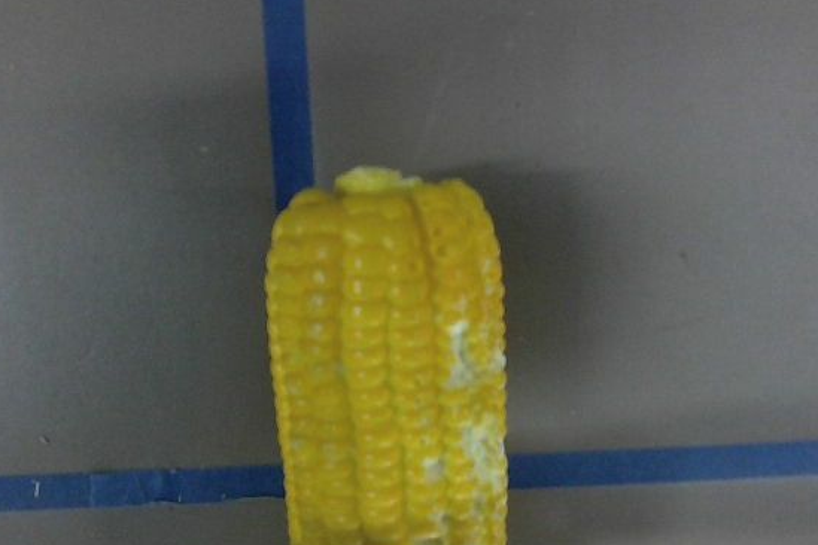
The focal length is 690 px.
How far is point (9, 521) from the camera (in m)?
0.185
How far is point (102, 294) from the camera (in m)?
0.175
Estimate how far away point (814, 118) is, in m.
0.171
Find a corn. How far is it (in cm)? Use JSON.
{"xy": [385, 280], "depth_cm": 12.8}
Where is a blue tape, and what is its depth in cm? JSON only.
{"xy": [292, 116], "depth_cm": 16.9}
